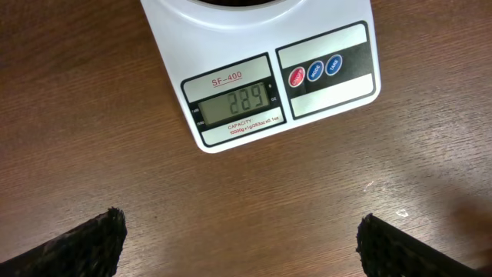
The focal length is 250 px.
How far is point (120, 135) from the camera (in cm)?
21.2
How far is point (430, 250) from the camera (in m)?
0.067
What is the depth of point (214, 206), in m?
0.228
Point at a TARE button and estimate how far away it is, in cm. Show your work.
Pixel: (334, 64)
Opposite edges: (326, 72), (341, 57)
Span in the image = sqrt((341 - 326)**2 + (72 - 57)**2) = 21 px
Actual span ~ 1.5 cm
Depth = focal length * actual span / span in the image = 250 * 1.5 / 21 = 17.9 cm
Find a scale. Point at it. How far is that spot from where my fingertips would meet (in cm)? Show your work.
Where the fingertips would meet: at (244, 227), depth ~ 9.5 cm
Scale: at (272, 64), depth ~ 18.3 cm
Ahead = object depth - fingertip depth = 18.3 - 9.5 = 8.8 cm
Right of the fingertips ~ 2.0 cm
Down from the fingertips ~ -8.8 cm
Distance = sqrt(ahead**2 + right**2 + down**2) = sqrt(8.8**2 + 2.0**2 + (-8.8)**2) = 12.6 cm
